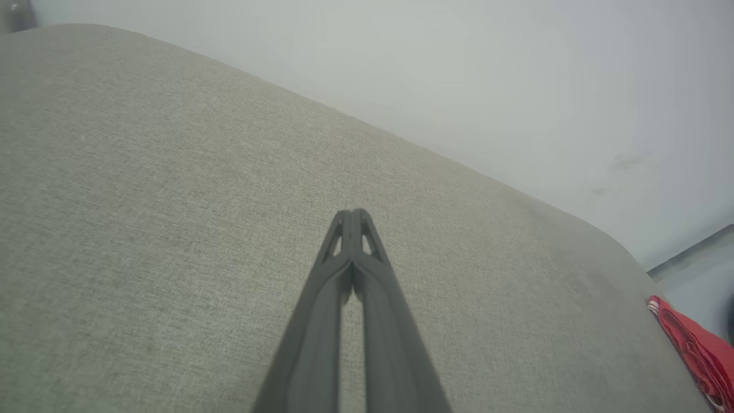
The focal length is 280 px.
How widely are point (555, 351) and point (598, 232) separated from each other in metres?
0.441

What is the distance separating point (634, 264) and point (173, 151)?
0.779m

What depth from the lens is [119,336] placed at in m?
0.145

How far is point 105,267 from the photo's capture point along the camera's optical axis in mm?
162

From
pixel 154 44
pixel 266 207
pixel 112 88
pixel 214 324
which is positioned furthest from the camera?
pixel 154 44

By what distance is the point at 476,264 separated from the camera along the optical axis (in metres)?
0.299

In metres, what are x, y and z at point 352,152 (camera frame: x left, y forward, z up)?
(0.016, 0.363, 0.059)

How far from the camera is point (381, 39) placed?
546 mm

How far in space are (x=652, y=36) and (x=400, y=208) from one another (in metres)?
0.665

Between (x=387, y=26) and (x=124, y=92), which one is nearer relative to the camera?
(x=124, y=92)

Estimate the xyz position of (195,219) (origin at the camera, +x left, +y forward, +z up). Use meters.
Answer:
(0.126, 0.205, -0.016)

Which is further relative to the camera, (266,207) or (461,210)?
(461,210)

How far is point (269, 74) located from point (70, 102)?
0.405m

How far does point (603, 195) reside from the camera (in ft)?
2.526

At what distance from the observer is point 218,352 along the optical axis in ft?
0.526

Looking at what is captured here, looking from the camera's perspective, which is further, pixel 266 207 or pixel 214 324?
pixel 266 207

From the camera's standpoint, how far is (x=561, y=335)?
0.280m

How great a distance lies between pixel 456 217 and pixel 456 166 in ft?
0.527

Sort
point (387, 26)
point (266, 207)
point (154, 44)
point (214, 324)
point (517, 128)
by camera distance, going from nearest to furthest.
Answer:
point (214, 324) → point (266, 207) → point (154, 44) → point (387, 26) → point (517, 128)

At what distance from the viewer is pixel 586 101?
609mm

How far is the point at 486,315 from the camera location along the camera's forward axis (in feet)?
0.846

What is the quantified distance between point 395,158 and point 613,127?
609mm

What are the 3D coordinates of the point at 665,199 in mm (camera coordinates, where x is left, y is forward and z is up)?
(-873, 773, -6)
